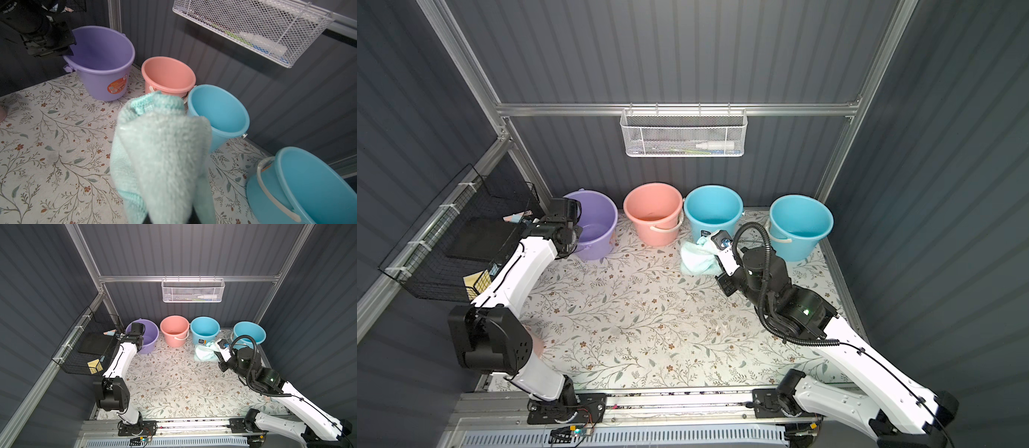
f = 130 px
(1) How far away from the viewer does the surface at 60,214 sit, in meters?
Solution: Approximately 0.312 meters.
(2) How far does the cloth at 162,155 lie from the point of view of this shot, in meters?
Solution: Approximately 0.057 meters.
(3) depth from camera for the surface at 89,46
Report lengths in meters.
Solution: Approximately 0.449 meters.
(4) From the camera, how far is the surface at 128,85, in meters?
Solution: Approximately 0.657 meters.
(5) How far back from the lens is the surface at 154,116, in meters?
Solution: Approximately 0.062 meters.
